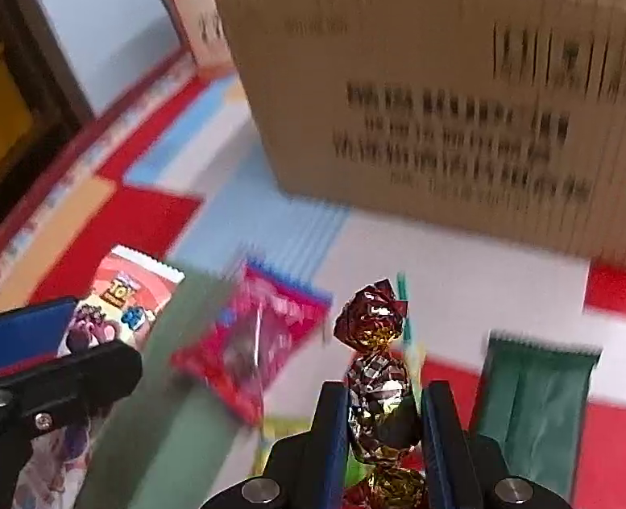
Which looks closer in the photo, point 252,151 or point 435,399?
point 435,399

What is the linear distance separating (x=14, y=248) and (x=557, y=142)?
41.0cm

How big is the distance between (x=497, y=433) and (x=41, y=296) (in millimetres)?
316

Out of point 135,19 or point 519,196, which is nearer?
point 519,196

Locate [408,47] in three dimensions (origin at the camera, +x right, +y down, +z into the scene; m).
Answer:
(0.038, -0.087, 0.192)

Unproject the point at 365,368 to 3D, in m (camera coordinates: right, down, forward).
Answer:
(0.012, 0.027, 0.114)

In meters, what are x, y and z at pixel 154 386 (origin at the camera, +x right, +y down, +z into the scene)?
(-0.090, 0.072, 0.261)

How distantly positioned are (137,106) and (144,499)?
0.38 metres

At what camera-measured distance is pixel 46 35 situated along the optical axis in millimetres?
880

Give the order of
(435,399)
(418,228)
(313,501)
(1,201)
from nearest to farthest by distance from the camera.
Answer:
(313,501) → (435,399) → (418,228) → (1,201)

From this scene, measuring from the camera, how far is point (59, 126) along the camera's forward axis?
1.09 m

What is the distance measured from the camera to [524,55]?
167 mm

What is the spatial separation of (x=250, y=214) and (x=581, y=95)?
22.0 centimetres

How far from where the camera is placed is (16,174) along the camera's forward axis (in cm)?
101.3

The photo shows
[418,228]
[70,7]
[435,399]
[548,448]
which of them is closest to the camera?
[435,399]

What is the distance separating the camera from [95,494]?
0.23m

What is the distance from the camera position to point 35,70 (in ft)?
3.28

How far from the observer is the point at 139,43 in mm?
1058

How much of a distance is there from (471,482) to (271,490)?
1.33 inches

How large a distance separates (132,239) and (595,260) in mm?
301

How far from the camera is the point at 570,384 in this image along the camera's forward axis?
0.633 ft

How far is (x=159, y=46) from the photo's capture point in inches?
43.76

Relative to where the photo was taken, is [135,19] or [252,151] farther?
[135,19]
